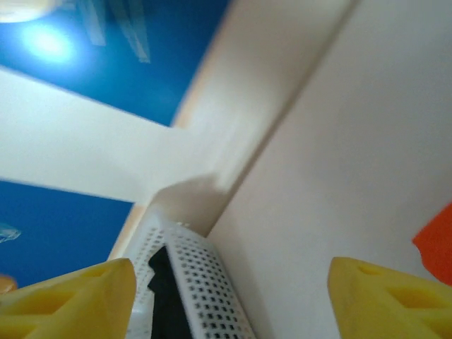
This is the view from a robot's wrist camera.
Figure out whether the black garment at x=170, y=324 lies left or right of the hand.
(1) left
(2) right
1
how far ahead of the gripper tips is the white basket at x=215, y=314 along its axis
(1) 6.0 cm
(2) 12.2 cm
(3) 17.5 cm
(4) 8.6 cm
2
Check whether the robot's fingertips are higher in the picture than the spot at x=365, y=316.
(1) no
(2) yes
2
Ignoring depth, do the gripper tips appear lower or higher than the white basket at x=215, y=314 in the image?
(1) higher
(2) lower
1
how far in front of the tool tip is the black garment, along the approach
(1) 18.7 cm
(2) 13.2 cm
1
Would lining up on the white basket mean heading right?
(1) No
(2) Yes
1
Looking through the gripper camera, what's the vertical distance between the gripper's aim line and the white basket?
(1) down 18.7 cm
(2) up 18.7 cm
1
